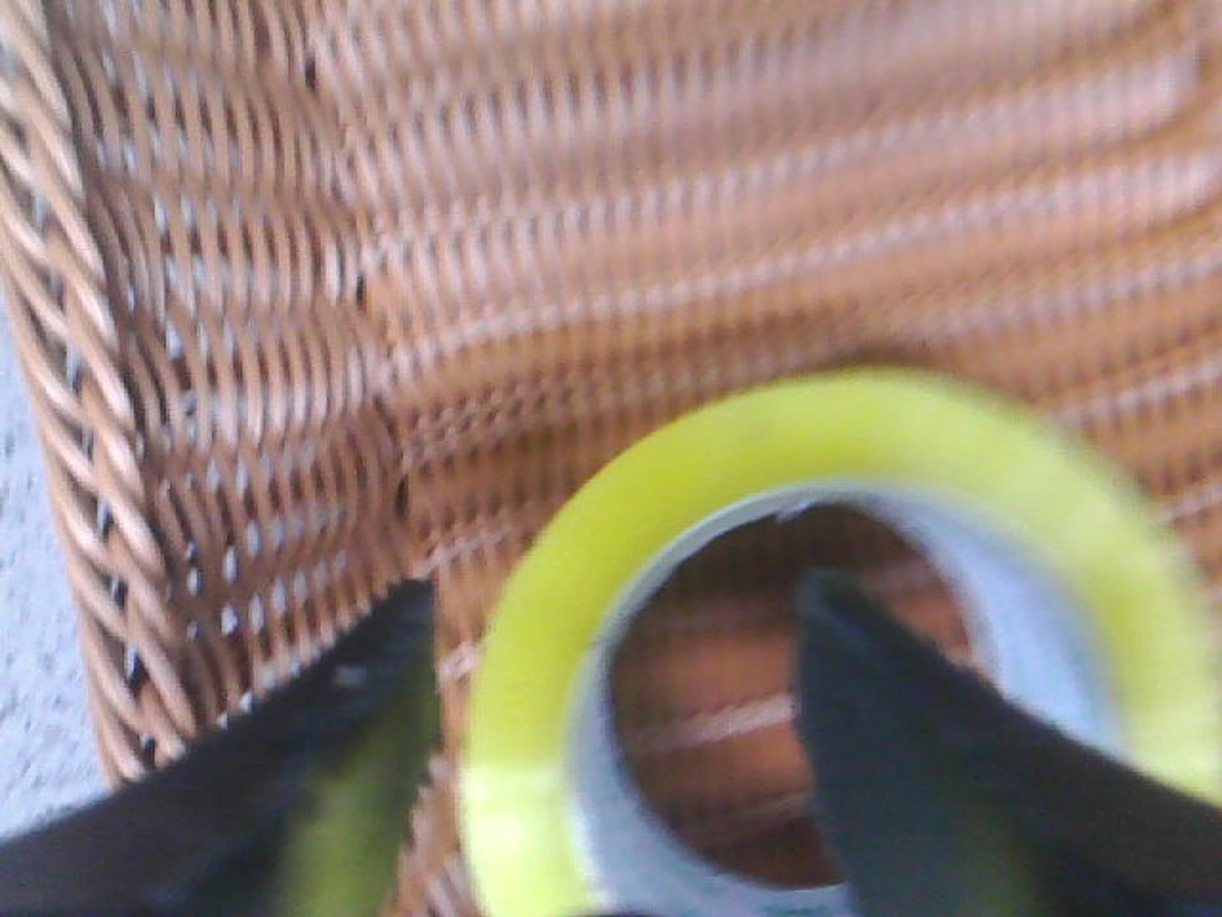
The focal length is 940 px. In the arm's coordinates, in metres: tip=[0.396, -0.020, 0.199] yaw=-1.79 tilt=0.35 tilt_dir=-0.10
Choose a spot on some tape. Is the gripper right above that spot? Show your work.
Tape: at (1083, 600)
Going straight down, the gripper lands at: (612, 642)
Error right in the picture ≈ 0.069 m
Error up in the picture ≈ 0.009 m
Picture right, in the arm's axes = (cos(yaw), sin(yaw)) = (cos(-1.79), sin(-1.79)) = (-0.217, -0.976)
Picture up, in the arm's axes = (-sin(yaw), cos(yaw)) = (0.976, -0.217)
Move = error right * picture right + error up * picture up = 0.069 * (-0.217, -0.976) + 0.009 * (0.976, -0.217) = (-0.006, -0.069) m
Goal = tip + move = (0.396, -0.020) + (-0.006, -0.069) = (0.390, -0.089) m
Distance to move = sqrt((-0.006)^2 + (-0.069)^2) = 0.069 m
Lined up (within 0.02 m)? 0.069 >= 0.02, so no
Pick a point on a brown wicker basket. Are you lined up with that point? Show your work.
Brown wicker basket: at (358, 268)
Going straight down, the gripper lands at: (612, 642)
Error right in the picture ≈ -0.054 m
Error up in the picture ≈ 0.061 m
Picture right, in the arm's axes = (cos(yaw), sin(yaw)) = (cos(-1.79), sin(-1.79)) = (-0.217, -0.976)
Picture up, in the arm's axes = (-sin(yaw), cos(yaw)) = (0.976, -0.217)
Move = error right * picture right + error up * picture up = -0.054 * (-0.217, -0.976) + 0.061 * (0.976, -0.217) = (0.071, 0.039) m
Goal = tip + move = (0.396, -0.020) + (0.071, 0.039) = (0.467, 0.019) m
Distance to move = sqrt(0.071^2 + 0.039^2) = 0.081 m
Lined up (within 0.02 m)? 0.081 >= 0.02, so no
